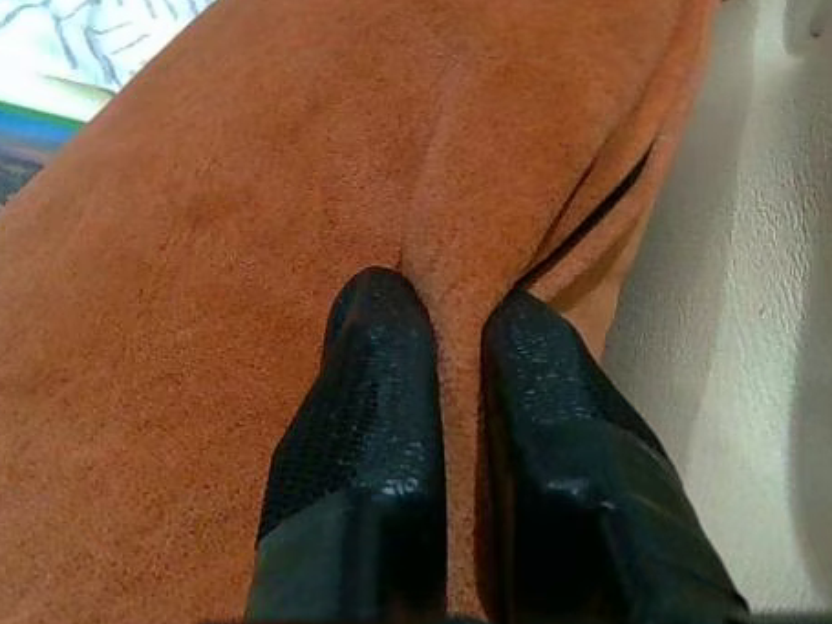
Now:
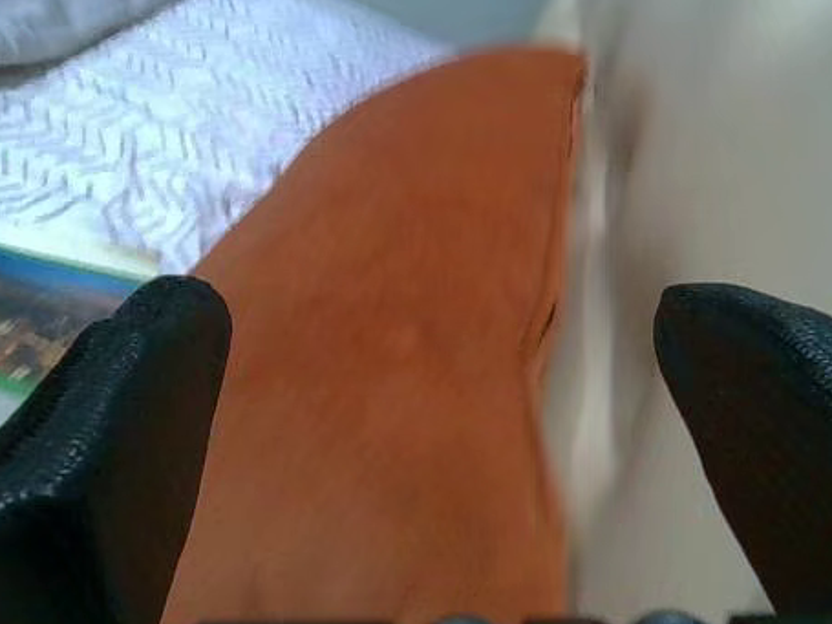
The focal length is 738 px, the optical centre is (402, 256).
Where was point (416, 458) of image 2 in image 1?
out of view
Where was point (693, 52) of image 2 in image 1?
out of view
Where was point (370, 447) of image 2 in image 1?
out of view
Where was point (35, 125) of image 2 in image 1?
out of view
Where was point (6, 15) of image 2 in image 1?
out of view
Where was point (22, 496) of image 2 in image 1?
on the gripper
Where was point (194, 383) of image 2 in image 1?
on the gripper
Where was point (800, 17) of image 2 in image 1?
out of view
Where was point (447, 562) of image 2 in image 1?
out of view
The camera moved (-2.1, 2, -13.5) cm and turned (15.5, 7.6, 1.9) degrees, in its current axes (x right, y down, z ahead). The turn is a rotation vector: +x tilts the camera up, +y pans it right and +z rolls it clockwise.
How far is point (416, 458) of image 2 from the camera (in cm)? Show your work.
Match in image 1: out of view, so can't triangulate
Depth ≈ 20.4 cm
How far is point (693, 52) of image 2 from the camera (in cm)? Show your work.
Match in image 1: out of view, so can't triangulate
Depth ≈ 34.7 cm
